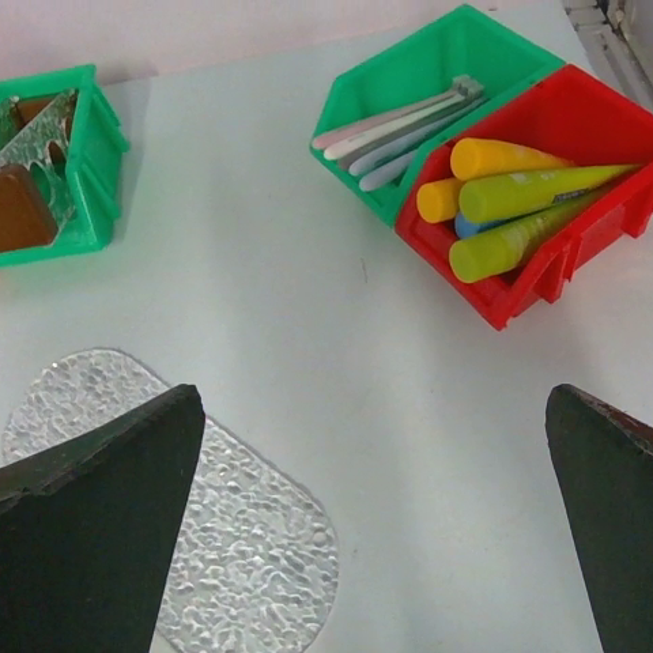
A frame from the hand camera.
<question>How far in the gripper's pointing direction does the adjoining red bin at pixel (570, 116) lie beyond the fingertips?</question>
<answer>Around 331 mm</answer>
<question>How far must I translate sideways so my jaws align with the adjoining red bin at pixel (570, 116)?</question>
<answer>Right 152 mm</answer>
